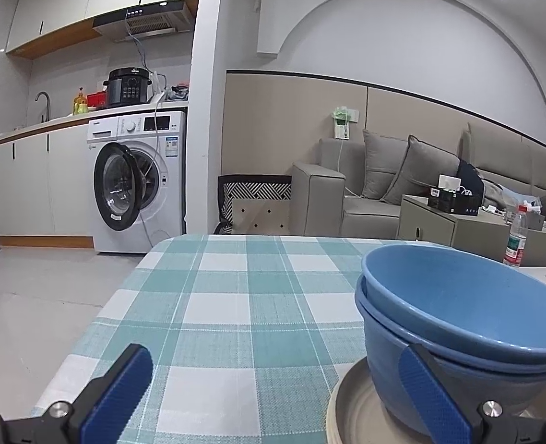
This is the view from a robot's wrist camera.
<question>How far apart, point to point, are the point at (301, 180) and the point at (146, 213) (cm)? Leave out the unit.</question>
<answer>89.6</answer>
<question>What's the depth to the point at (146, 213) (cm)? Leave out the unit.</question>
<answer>158.6</answer>
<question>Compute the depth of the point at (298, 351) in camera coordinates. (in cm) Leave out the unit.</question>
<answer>26.8</answer>
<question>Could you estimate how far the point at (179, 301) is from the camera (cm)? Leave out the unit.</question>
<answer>34.6</answer>
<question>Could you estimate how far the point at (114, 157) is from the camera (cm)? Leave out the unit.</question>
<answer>141.3</answer>
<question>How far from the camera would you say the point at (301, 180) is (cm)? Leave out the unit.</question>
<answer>159.4</answer>
